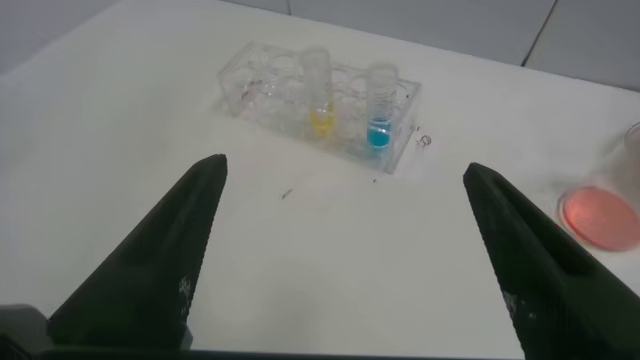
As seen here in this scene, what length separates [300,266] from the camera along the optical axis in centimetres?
33.6

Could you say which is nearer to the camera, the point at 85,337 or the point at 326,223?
the point at 85,337

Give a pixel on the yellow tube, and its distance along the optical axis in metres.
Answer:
[320, 100], 0.368 metres

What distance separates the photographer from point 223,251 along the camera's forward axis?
0.357 metres

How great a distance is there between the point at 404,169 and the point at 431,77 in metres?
0.174

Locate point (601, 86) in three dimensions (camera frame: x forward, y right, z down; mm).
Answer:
(430, 380, -130)

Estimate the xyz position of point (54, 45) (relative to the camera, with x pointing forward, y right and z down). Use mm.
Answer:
(630, -517, -271)

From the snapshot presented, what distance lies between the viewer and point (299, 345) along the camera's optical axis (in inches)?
11.53

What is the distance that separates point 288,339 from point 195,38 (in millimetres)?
557

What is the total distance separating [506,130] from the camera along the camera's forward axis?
407 mm

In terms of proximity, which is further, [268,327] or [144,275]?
[268,327]

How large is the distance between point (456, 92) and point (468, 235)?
218 millimetres

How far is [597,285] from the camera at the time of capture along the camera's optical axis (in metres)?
0.071

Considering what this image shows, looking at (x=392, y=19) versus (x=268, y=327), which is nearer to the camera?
(x=268, y=327)

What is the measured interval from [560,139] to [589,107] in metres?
0.074

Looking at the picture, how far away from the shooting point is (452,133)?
413mm

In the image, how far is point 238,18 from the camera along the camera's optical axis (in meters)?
0.628

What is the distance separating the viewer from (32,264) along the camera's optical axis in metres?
0.376
